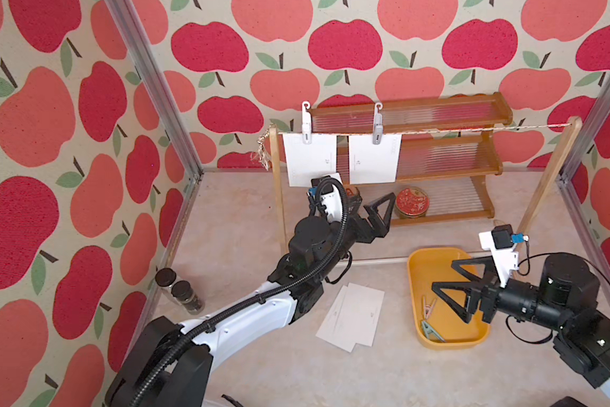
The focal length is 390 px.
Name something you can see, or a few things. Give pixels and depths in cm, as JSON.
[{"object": "teal clothespin", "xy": [427, 330], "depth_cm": 88.7}]
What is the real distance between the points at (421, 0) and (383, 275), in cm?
66.9
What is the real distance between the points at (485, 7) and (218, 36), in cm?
63.9
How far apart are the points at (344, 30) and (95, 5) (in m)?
0.53
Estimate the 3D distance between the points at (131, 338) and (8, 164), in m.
0.51
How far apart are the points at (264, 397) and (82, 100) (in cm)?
69.6
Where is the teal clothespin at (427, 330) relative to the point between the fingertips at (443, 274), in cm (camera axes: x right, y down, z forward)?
0.7, 16.3, 20.2
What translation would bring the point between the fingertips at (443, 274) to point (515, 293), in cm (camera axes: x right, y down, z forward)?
9.4, 1.4, -8.3
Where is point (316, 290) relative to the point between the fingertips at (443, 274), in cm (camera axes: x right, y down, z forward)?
-22.0, 1.9, -4.1
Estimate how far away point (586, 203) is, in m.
1.18
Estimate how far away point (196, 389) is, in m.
0.44
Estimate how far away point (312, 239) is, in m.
0.61
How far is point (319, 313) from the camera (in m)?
0.93
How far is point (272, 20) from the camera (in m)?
0.93
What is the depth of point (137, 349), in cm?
45.5
